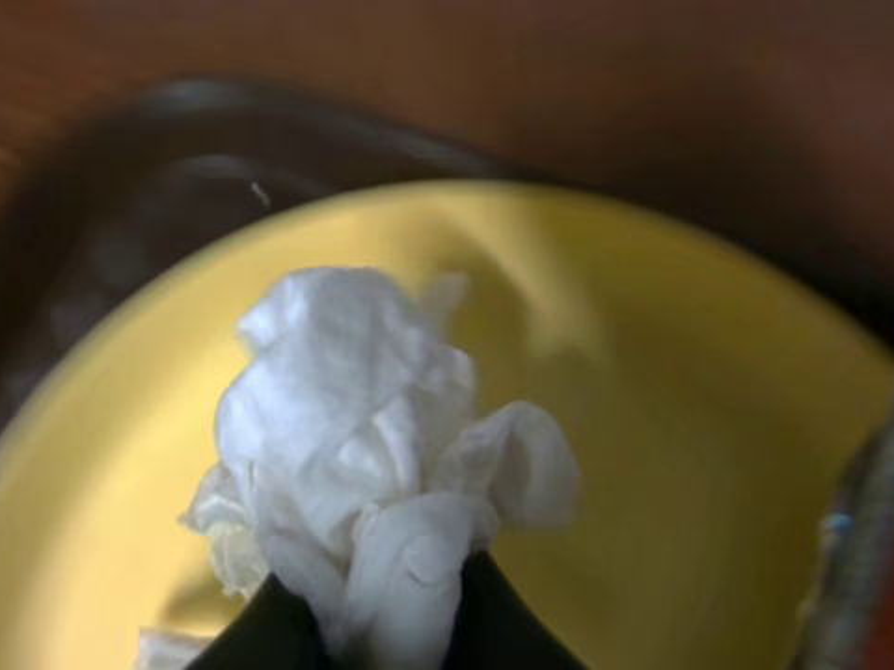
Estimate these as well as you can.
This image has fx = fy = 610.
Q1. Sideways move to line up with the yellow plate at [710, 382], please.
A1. Roughly 7.1 centimetres right for the yellow plate at [710, 382].

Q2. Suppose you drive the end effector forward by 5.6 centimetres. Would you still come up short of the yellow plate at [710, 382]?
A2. no

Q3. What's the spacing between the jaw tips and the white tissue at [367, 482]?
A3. Around 2.3 centimetres to the white tissue at [367, 482].

